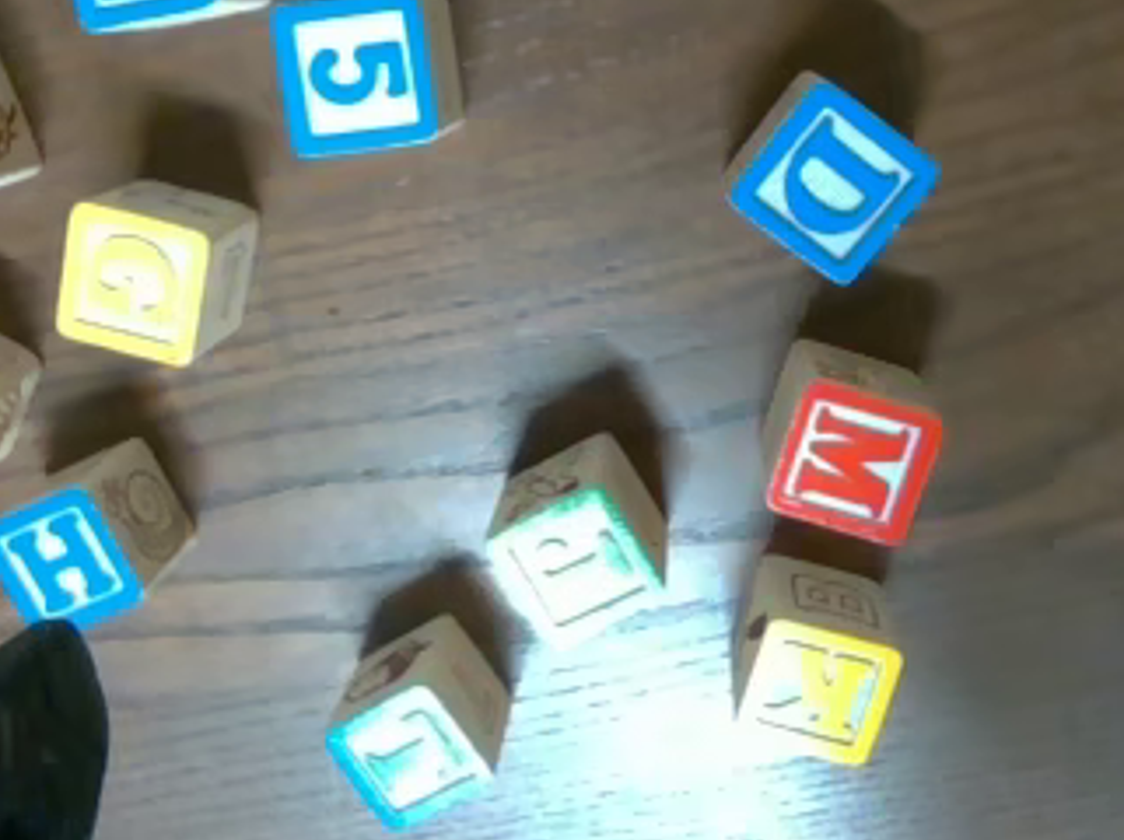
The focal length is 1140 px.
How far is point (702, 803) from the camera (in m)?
0.29
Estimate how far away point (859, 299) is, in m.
0.26
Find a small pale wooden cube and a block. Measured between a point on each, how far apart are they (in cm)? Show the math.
Small pale wooden cube: at (414, 733), depth ≈ 25.7 cm
Block: at (159, 257), depth ≈ 23.6 cm
Offset in the image plane ≈ 11.9 cm
Depth offset = 25.7 - 23.6 = 2.1 cm
Straight-line distance = √(offset in the image plane² + depth offset²) = √(11.9² + 2.1²) = 12.1 cm
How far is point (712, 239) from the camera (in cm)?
25.6
